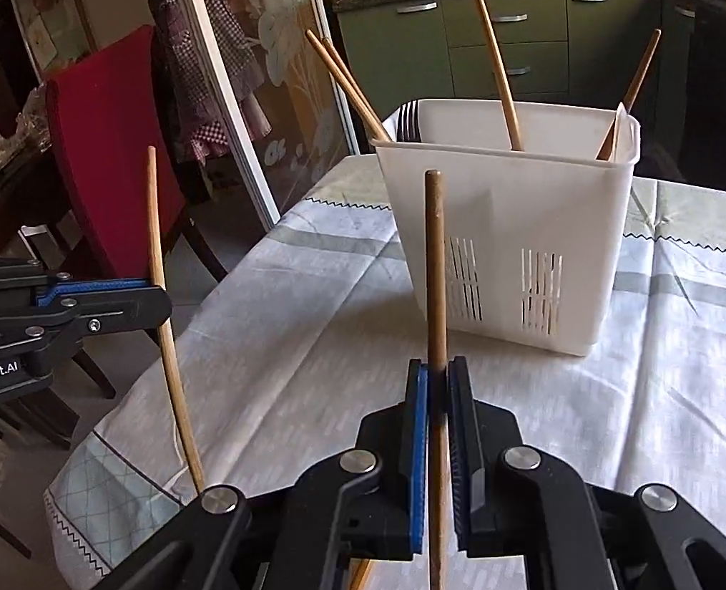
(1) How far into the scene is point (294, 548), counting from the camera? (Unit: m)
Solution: 0.060 metres
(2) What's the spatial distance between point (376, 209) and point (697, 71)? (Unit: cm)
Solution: 132.8 centimetres
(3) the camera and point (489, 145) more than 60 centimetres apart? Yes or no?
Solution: No
